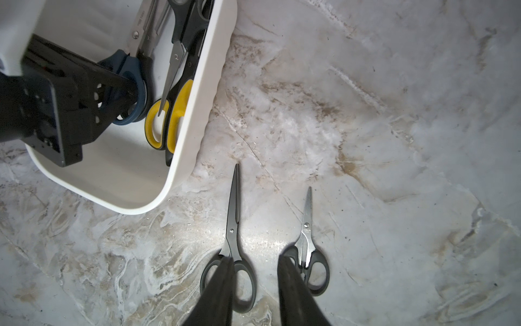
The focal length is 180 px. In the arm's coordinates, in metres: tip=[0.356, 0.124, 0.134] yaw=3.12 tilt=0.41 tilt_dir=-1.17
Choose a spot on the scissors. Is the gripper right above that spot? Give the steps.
Scissors: at (241, 307)
Going straight down, the gripper lands at: (276, 199)
Offset right in the image ≈ -0.042 m
Offset up in the image ≈ -0.135 m
Image right, in the arm's axes = (cos(yaw), sin(yaw)) = (cos(3.12), sin(3.12)) = (-1.000, 0.022)
Image up, in the arm's axes = (-sin(yaw), cos(yaw)) = (-0.022, -1.000)
Move = offset right × image right + offset up × image up = -0.042 × (-1.000, 0.022) + (-0.135) × (-0.022, -1.000) = (0.045, 0.134) m
Goal = tip + move = (0.356, 0.124) + (0.045, 0.134) = (0.401, 0.258) m
Distance to move = √(0.045² + 0.134²) = 0.141 m
Lined up (within 0.02 m)? 0.141 ≥ 0.02, so no
